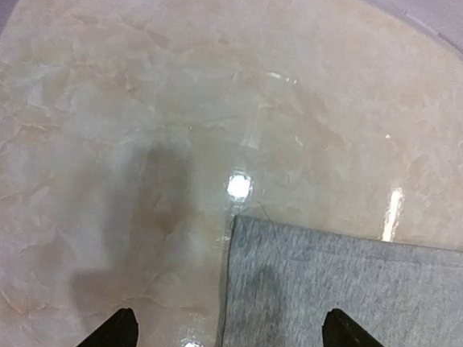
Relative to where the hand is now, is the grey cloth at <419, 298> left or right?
The answer is right.
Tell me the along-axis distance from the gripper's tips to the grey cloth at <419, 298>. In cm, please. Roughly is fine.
6 centimeters forward.
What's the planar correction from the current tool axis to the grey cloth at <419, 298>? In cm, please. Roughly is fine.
It's 15 centimeters right and 7 centimeters down in the gripper's frame.
